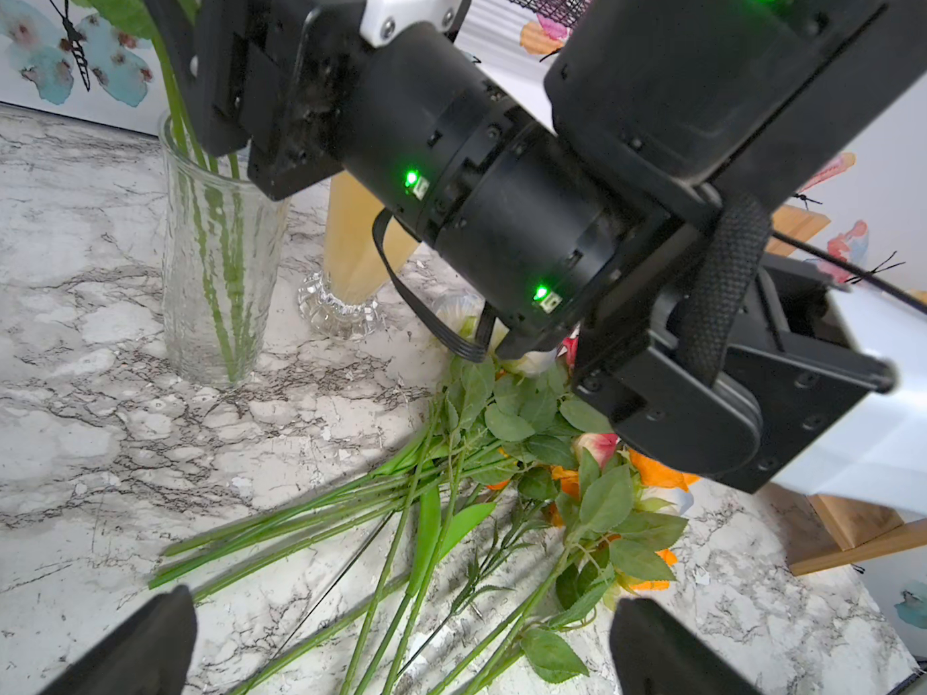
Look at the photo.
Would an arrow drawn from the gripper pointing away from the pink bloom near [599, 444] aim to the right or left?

left

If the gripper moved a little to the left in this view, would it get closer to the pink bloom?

no

